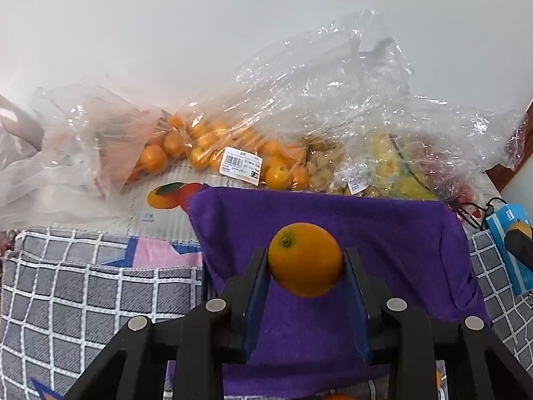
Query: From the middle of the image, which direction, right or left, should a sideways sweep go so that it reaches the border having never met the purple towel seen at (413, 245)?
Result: left
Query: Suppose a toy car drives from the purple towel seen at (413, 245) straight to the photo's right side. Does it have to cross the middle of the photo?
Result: no
